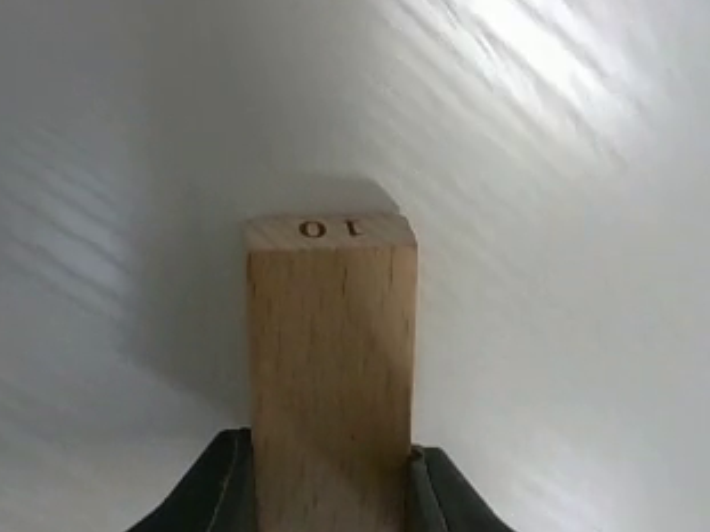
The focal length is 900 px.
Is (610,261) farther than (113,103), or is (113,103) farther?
(610,261)

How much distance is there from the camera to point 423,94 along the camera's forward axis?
0.423 feet

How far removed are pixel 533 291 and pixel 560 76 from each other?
35 mm

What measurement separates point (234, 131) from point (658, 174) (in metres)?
0.065

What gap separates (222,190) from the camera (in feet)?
0.433

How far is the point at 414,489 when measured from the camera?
0.382ft

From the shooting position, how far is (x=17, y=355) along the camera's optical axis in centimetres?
14.1

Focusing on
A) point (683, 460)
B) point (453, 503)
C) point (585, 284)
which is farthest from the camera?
point (683, 460)

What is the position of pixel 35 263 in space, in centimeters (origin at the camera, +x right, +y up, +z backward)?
(-4.8, 0.0, -13.4)

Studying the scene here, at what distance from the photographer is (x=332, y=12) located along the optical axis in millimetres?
122

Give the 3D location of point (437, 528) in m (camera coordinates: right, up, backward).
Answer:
(0.009, -0.029, -0.099)

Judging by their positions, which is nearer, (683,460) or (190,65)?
(190,65)

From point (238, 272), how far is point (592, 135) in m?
0.057

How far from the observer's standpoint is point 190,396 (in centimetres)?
14.9

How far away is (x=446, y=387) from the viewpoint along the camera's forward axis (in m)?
0.155

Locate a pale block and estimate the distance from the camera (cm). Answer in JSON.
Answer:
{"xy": [332, 373], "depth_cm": 12.4}

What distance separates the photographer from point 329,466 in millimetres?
131
